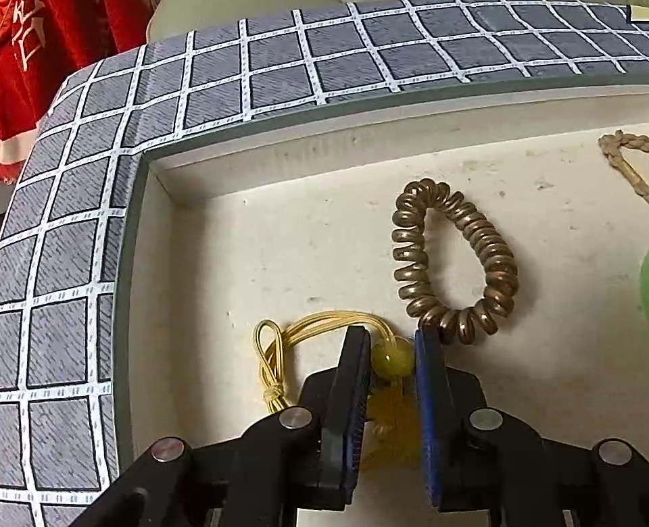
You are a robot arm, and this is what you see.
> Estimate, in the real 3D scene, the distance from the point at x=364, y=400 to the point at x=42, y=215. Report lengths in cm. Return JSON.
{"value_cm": 19.4}
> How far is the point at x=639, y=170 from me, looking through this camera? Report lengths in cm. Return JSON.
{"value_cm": 15.3}
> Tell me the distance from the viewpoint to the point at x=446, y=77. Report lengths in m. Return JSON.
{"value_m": 0.204}
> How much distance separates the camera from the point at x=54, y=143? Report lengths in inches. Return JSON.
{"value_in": 8.6}
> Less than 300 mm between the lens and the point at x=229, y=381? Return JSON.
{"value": true}
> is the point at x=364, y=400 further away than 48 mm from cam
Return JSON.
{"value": true}
